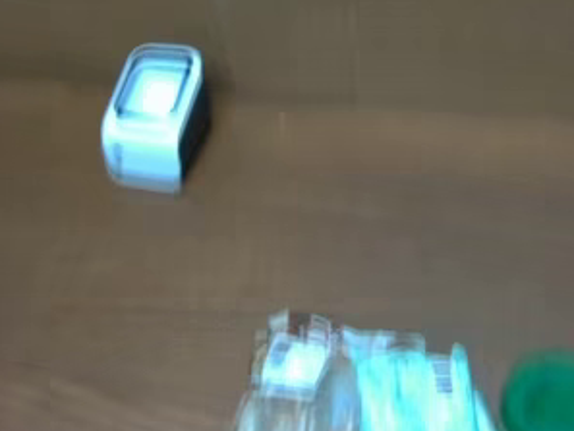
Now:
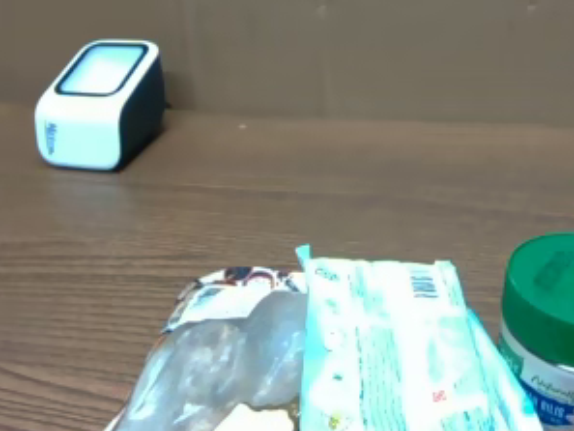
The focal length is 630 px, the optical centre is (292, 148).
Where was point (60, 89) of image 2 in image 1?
[120, 108]
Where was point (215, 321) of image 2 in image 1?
[290, 389]
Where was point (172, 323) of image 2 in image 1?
[256, 378]
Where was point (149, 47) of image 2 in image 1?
[193, 58]
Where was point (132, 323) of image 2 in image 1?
[222, 361]
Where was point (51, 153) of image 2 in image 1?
[119, 167]
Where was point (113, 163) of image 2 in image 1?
[176, 183]
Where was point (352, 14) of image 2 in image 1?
[381, 23]
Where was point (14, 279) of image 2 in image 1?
[120, 314]
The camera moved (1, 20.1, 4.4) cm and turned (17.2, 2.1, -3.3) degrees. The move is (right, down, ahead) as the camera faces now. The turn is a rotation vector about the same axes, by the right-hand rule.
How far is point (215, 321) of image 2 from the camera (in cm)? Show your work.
Match in image 1: (290, 389)
Lens distortion: small
Corrected for the turn = (290, 389) rotated by (-17.2, -2.1, 3.3) degrees = (242, 642)
Disparity in y = 642 - 321 = 321 px
Pixels from centre = 642 - 148 = 494 px
Depth = (focal length * move down - pixels from centre * move ahead) / disparity = (630 * 20.1 - 494 * 4.4) / 321 = (12663 - 2173.6) / 321 = 10489.4 / 321 = 32.7 cm
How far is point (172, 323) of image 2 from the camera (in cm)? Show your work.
Match in image 1: (256, 378)
Lens distortion: small
Corrected for the turn = (256, 378) rotated by (-17.2, -2.1, 3.3) degrees = (202, 625)
Disparity in y = 625 - 323 = 302 px
Pixels from centre = 625 - 148 = 477 px
Depth = (focal length * move down - pixels from centre * move ahead) / disparity = (630 * 20.1 - 477 * 4.4) / 302 = (12663 - 2098.8) / 302 = 10564.2 / 302 = 35.0 cm
